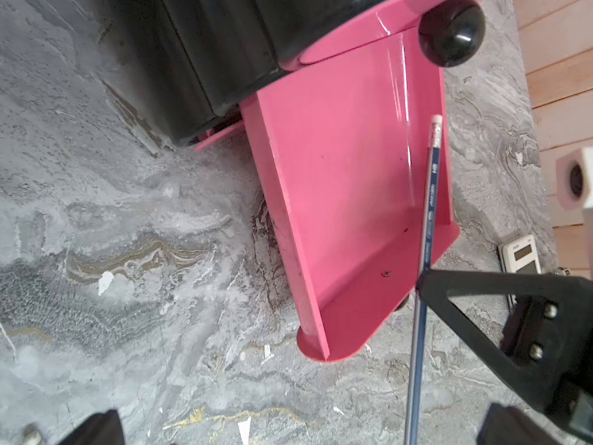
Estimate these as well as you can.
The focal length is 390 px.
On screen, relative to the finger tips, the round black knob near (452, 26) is higher.
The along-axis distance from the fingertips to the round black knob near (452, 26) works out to 131 millimetres.
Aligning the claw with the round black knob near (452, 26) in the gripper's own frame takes 69 millimetres right and 76 millimetres up.
